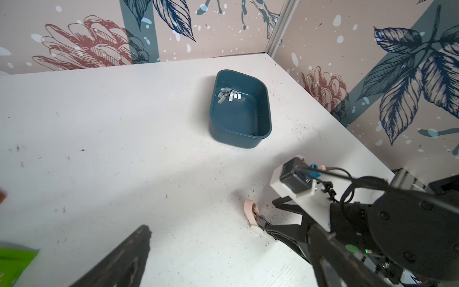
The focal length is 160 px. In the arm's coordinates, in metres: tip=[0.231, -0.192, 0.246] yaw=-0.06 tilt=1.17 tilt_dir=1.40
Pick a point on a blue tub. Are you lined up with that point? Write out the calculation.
Blue tub: at (239, 126)
Going straight down, the gripper lands at: (190, 266)
Gap right in the image: about 0.098 m
Gap up in the image: about 0.311 m
Image right, in the arm's axes = (cos(yaw), sin(yaw)) = (cos(-0.06), sin(-0.06)) = (0.998, -0.060)
Image up, in the arm's axes = (-sin(yaw), cos(yaw)) = (0.060, 0.998)
Move = gap right * image right + gap up * image up = 0.098 * (0.998, -0.060) + 0.311 * (0.060, 0.998) = (0.116, 0.304) m
Goal = tip + move = (0.231, -0.192) + (0.116, 0.304) = (0.347, 0.112) m
Length of the move = sqrt(0.116^2 + 0.304^2) = 0.325 m
Lined up (within 0.02 m)? 0.325 >= 0.02, so no
